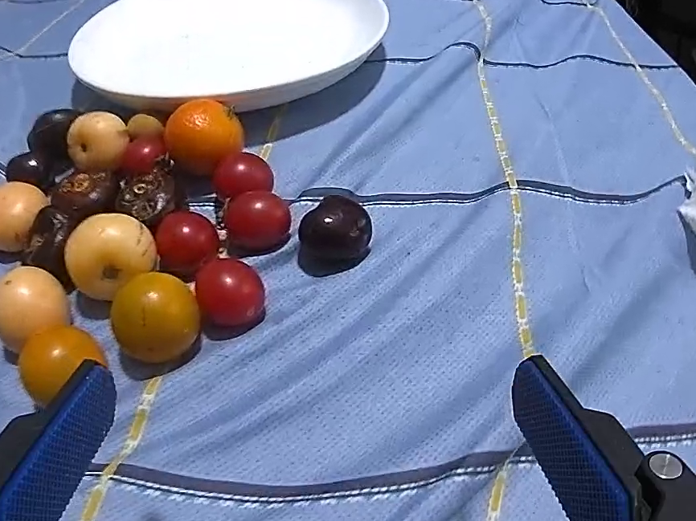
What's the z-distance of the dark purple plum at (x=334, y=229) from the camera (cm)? 22.4cm
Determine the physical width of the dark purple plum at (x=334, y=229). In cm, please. 3.4cm
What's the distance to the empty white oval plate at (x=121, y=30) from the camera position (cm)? 39.5cm
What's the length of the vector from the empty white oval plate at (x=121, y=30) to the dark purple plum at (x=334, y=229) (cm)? 30.6cm
